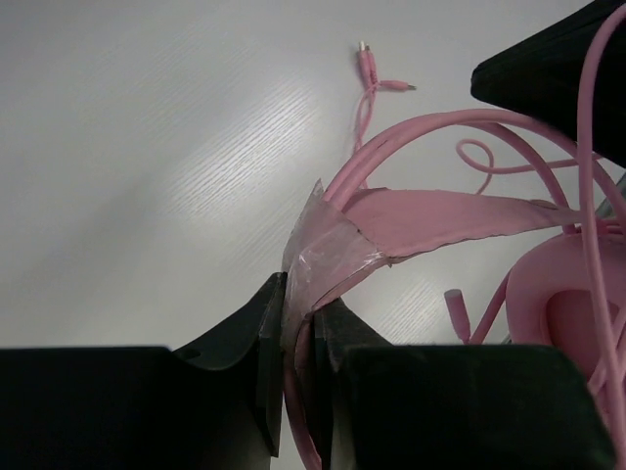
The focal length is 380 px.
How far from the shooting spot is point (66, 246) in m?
0.343

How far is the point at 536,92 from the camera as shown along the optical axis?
0.158 metres

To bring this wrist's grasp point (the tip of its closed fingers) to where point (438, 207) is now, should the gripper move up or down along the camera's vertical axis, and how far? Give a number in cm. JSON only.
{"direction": "up", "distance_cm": 2.8}

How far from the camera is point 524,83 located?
0.158m

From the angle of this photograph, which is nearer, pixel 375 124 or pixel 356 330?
pixel 356 330

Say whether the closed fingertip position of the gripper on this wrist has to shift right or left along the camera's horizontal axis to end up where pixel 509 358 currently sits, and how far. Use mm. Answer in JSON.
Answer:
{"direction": "right", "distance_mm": 23}

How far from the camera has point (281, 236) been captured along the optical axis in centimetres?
38.8

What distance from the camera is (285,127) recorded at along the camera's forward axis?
1.333 feet

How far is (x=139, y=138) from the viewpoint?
0.372 metres

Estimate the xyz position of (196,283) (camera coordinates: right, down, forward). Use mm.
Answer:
(-114, 41, 363)

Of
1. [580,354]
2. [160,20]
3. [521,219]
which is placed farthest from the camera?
[160,20]

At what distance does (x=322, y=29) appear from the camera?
43.4 centimetres

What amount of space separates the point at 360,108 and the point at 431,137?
91 mm

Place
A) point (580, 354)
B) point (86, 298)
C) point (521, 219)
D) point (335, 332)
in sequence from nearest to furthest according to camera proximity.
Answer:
point (335, 332), point (521, 219), point (580, 354), point (86, 298)

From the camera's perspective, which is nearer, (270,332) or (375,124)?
(270,332)

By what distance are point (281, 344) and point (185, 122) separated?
331 mm

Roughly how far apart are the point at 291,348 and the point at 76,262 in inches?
12.30

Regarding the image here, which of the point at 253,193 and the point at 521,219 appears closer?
the point at 521,219

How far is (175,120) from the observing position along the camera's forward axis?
38.2 cm

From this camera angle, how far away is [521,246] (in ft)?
1.474

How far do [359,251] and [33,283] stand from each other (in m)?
0.340

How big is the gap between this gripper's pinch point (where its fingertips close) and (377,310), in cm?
26.4

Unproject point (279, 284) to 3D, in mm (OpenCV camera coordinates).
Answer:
(-12, 15, 129)

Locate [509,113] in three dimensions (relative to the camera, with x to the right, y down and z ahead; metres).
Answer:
(0.078, -0.051, 0.153)

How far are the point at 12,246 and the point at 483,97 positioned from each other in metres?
0.386

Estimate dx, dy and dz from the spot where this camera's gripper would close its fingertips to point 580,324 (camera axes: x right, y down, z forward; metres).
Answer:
(0.138, 0.026, 0.039)
